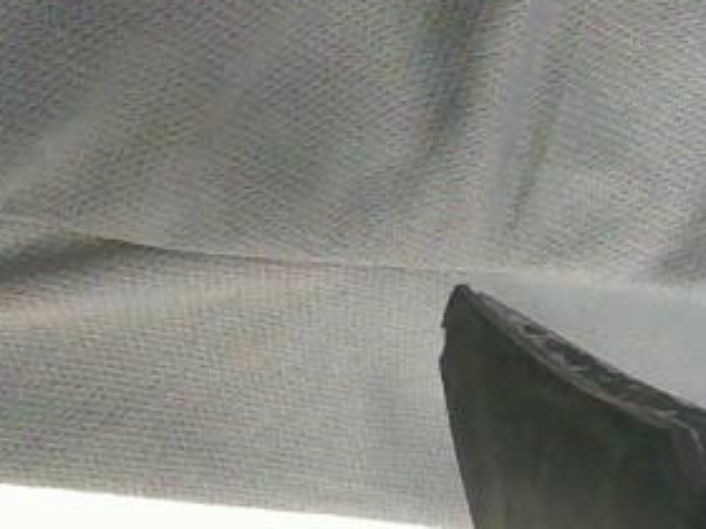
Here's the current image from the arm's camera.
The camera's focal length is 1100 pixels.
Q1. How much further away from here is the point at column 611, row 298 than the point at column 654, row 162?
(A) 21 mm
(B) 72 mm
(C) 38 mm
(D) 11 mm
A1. C

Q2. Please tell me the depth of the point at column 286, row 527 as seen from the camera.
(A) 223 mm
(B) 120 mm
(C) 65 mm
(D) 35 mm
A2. A

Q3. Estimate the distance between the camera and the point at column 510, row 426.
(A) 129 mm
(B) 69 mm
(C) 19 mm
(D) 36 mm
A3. A

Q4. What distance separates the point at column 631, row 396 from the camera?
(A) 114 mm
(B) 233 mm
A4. A

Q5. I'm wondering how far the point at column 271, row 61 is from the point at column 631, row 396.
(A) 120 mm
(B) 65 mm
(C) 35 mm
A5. B

